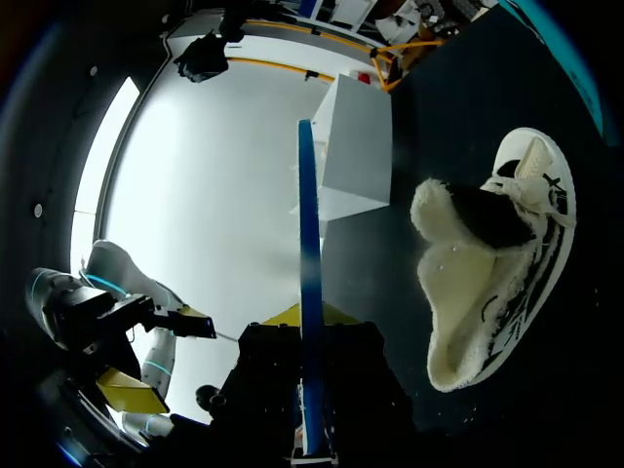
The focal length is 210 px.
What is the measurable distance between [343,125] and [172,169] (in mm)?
1627

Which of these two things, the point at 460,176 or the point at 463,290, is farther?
the point at 460,176

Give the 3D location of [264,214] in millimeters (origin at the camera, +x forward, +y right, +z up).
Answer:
(1565, -379, 130)

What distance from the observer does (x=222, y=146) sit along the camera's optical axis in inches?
57.71

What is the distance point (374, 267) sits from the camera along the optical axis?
0.389 metres

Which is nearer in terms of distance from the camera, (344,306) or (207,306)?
(344,306)

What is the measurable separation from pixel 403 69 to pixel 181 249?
2564mm

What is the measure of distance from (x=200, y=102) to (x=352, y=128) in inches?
70.28

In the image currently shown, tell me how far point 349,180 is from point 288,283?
138.6 centimetres

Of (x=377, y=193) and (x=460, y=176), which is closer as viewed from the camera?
(x=460, y=176)

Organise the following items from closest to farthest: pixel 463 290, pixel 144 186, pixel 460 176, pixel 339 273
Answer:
pixel 463 290
pixel 460 176
pixel 339 273
pixel 144 186

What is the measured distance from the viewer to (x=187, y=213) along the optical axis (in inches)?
55.85

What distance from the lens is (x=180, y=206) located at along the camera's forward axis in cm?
140.2

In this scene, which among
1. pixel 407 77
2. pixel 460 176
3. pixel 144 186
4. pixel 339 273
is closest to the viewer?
pixel 460 176

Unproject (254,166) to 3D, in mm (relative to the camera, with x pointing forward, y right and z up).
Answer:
(1533, -466, 519)

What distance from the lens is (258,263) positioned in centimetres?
156.2

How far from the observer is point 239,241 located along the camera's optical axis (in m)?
1.524

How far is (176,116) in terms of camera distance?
134.5 centimetres

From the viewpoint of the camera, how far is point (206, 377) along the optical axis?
4.375ft

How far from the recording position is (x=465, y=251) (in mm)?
133

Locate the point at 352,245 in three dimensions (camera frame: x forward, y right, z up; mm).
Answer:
(504, 95, -33)

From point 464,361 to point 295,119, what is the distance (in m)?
1.853

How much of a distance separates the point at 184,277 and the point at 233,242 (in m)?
0.522
